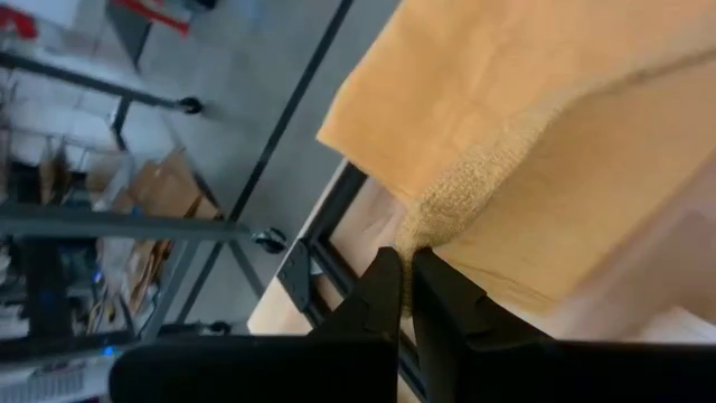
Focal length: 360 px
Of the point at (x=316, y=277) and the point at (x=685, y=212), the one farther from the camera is the point at (x=316, y=277).
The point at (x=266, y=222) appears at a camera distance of 1.66 m.
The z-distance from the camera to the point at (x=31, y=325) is 1.29 m.
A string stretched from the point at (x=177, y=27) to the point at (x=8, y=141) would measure 1.22 m.
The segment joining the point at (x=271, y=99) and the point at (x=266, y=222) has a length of 0.60 m.
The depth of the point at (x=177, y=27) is 2.45 m.
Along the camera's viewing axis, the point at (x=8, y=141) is 1.80 m out.
